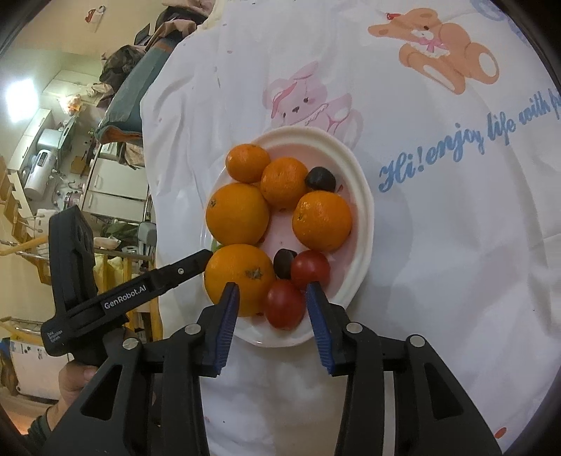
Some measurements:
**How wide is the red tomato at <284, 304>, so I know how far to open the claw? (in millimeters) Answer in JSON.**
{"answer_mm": 31}

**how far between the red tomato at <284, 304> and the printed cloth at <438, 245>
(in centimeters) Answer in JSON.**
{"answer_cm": 10.9}

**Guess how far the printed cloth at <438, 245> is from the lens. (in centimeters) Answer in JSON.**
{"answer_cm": 9.8}

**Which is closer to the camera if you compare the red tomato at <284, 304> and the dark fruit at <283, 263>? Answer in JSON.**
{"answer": "red tomato"}

